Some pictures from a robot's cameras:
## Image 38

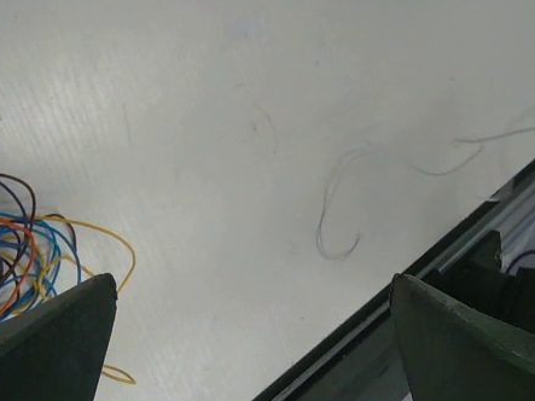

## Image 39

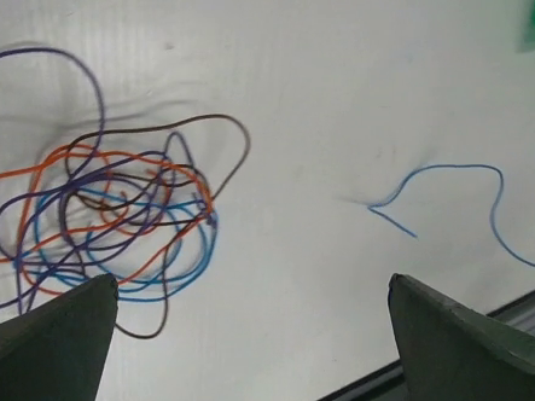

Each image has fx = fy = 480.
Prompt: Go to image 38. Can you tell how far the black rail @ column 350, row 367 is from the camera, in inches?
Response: 20.3

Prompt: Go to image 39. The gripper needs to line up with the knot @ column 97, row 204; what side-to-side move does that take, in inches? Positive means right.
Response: -3.1

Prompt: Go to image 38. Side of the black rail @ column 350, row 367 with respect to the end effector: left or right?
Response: right

